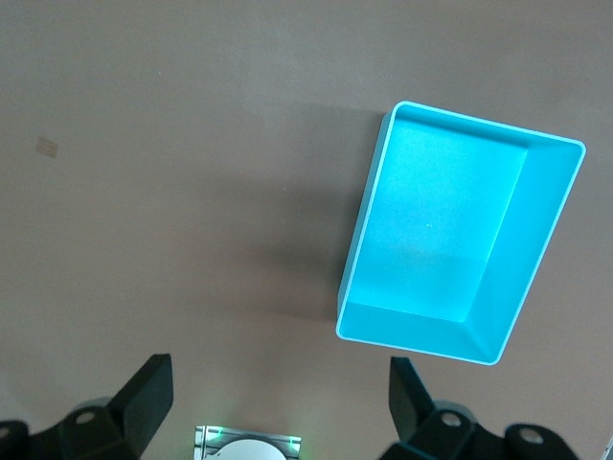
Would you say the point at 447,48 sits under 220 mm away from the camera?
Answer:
Nope.
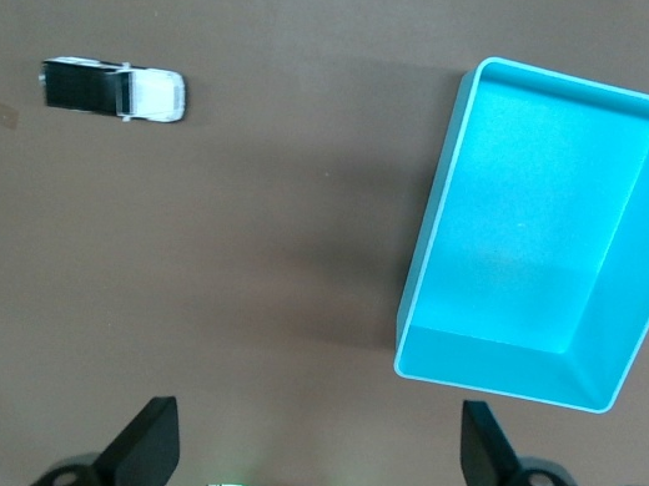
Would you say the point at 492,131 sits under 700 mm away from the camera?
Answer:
Yep.
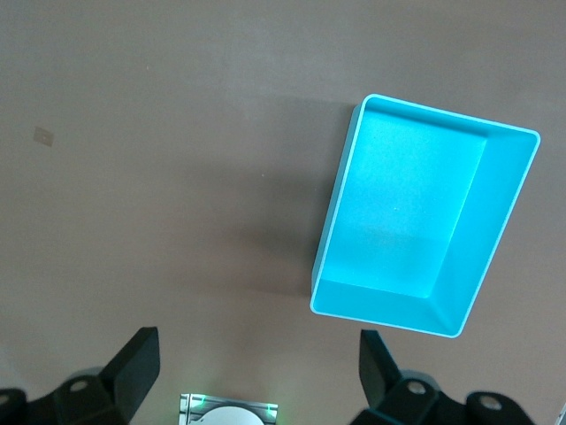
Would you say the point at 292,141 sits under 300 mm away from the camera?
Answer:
Nope.
